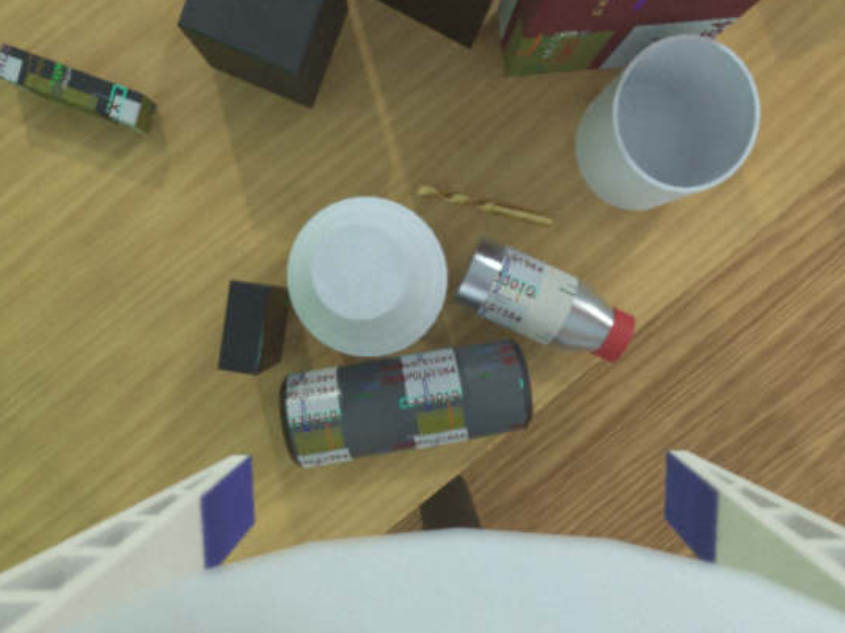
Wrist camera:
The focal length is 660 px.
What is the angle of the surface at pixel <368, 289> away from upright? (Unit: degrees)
About 90 degrees
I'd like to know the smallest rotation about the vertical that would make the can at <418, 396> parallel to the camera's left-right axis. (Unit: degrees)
About 9 degrees
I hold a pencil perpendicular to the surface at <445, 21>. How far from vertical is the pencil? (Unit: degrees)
About 90 degrees
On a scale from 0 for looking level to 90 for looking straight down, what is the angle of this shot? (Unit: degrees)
About 87 degrees
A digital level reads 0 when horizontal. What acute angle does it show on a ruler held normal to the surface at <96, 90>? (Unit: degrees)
About 90 degrees
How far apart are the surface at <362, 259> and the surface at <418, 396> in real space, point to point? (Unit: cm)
About 14.8 centimeters
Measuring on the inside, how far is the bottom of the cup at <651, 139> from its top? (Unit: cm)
About 6.6 centimeters
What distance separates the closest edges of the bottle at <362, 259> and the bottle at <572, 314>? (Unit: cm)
About 1.1 centimeters
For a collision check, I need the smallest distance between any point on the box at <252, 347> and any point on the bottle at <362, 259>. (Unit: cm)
About 1.8 centimeters
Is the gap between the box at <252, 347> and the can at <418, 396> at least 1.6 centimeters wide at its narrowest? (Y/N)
N
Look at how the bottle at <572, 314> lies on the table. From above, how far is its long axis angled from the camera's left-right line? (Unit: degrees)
About 24 degrees
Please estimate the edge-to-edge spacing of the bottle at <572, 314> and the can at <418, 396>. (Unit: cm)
About 0.5 centimeters
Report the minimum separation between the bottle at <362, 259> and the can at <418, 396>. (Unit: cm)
About 1.0 centimeters
